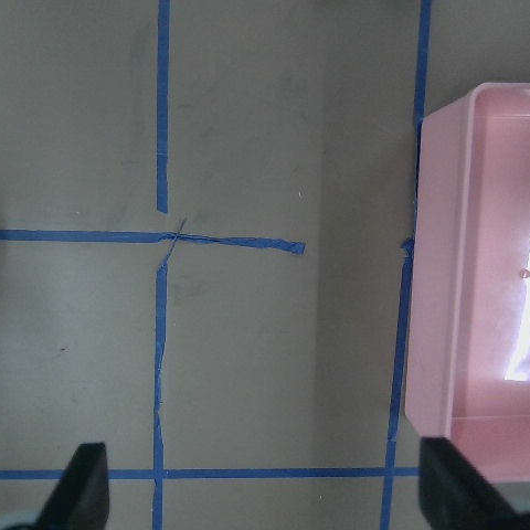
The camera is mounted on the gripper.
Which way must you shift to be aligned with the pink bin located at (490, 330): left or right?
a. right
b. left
a
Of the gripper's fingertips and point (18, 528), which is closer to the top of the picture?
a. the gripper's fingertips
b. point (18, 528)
a
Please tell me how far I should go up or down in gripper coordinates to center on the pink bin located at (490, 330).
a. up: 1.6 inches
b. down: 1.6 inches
b
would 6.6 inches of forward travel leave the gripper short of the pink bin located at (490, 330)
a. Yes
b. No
a
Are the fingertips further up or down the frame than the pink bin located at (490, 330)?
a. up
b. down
b
